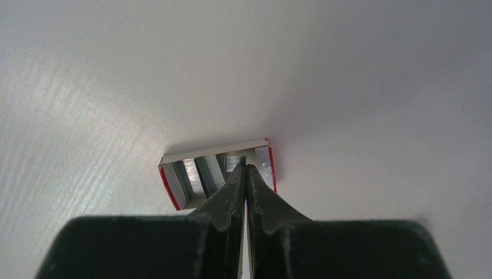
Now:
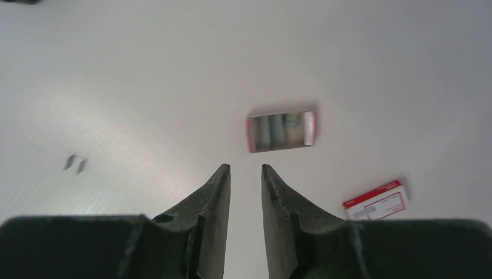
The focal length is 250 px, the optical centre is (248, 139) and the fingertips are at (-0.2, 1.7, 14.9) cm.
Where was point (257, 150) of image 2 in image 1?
[186, 206]
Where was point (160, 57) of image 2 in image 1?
out of view
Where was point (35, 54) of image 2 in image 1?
out of view
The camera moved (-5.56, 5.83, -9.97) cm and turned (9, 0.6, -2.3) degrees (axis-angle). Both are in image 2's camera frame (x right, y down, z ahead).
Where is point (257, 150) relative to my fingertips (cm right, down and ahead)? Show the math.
Match in image 1: (186, 206)
Lens distortion: small
Corrected for the turn = (186, 206) rotated by (-9, -0.6, 2.3) degrees = (176, 248)
Disparity in y = 248 − 150 = 98 px
Pixels from centre = 248 − 139 = 109 px
Depth = (focal length × move down − pixels from centre × move ahead) / disparity = (250 × 5.83 − 109 × (-9.97)) / 98 = (1457.5 − (-1086.73)) / 98 = 2544.23 / 98 = 26.0 cm
Right of the camera = (x − centre x) × depth / focal length = (257 − 248) × 26.0 / 250 = 0.9 cm
Down from the camera = (y − centre y) × depth / focal length = (150 − 139) × 26.0 / 250 = 1.1 cm
Offset = (right, down, depth) − fingertips = (0.9, 1.1, 26.0) − (-0.2, 1.7, 14.9) = (1.1, -0.6, 11.1) cm
If I closed now, would that point be between the fingertips? no
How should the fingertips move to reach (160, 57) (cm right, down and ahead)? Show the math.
Match in image 1: out of view, so can't triangulate
Depth ≈ 23.3 cm
Right of the camera = (x − centre x) × depth / focal length = (160 − 248) × 23.3 / 250 = -8.2 cm
Down from the camera = (y − centre y) × depth / focal length = (57 − 139) × 23.3 / 250 = -7.6 cm
Offset = (right, down, depth) − fingertips = (-8.2, -7.6, 23.3) − (-0.2, 1.7, 14.9) = (-8.0, -9.3, 8.4) cm
If I closed now, would that point be between the fingertips? no
